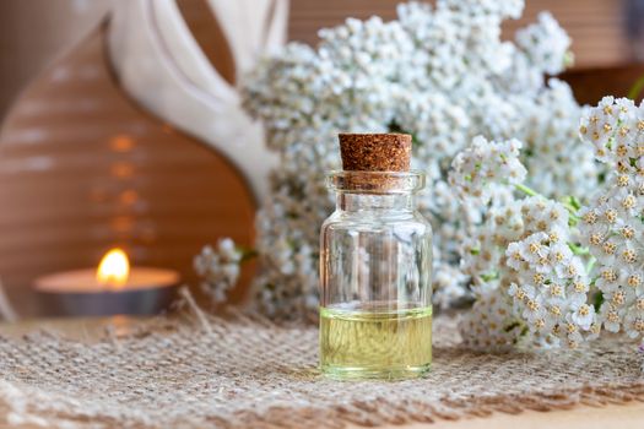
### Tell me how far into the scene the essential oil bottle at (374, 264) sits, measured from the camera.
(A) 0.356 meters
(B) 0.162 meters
A

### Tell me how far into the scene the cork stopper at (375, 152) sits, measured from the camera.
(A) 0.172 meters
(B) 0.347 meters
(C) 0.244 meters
B

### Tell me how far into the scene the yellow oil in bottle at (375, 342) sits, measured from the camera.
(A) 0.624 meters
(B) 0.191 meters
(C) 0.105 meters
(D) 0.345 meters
D

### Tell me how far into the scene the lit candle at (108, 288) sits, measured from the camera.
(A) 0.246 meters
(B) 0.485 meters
B

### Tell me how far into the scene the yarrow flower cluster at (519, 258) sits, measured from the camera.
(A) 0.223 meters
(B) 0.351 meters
B

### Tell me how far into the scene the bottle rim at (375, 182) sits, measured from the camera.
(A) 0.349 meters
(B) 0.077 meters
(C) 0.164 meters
A

